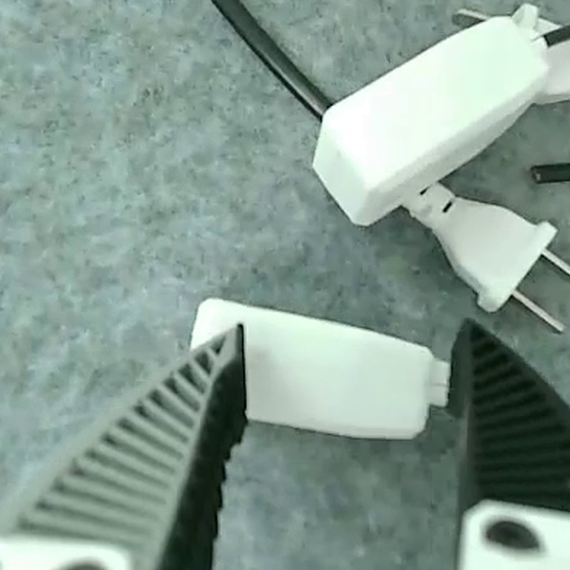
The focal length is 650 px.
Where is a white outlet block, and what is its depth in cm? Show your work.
Position in the image: (324, 383)
Edges: (307, 428), (328, 321)
Size in pixels = √((328 − 307)² + (428 − 321)²) = 109 px
True size ≈ 2.1 cm
Depth = focal length × true size ÷ size in pixels = 650 × 2.1 ÷ 109 = 12.5 cm
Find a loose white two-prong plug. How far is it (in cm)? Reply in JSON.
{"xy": [498, 253], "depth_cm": 15.5}
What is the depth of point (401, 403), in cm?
13.3
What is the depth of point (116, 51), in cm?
16.2
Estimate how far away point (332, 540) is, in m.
0.153
